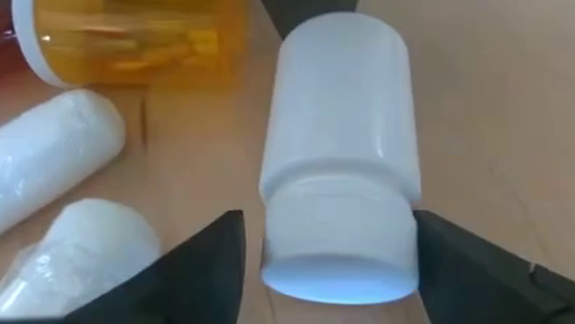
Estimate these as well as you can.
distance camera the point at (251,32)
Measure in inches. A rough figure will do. 7
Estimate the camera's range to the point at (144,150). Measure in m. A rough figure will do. 0.15
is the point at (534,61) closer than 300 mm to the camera Yes
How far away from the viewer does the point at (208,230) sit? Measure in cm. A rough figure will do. 9
